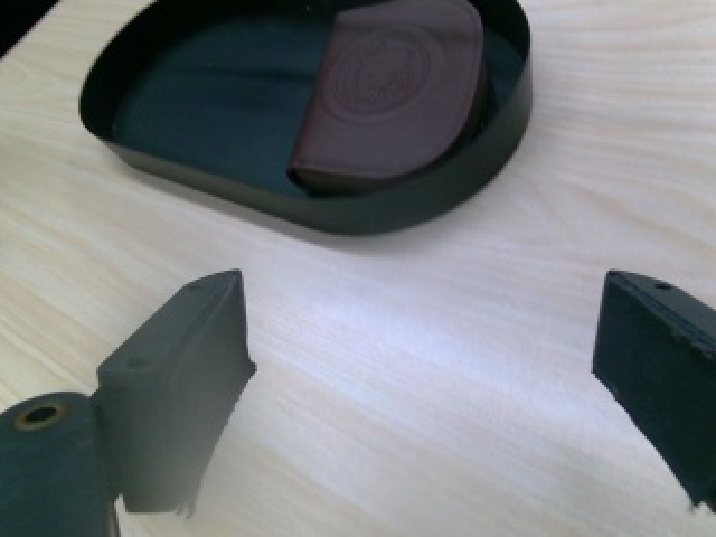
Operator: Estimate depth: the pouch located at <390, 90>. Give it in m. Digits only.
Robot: 0.222
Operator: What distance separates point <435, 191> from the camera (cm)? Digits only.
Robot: 20.2
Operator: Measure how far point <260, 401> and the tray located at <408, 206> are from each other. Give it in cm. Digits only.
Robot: 10.2
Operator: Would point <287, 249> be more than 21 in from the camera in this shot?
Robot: no
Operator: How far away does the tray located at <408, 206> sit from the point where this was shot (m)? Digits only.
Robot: 0.207
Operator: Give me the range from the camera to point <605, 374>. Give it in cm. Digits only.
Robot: 9.6
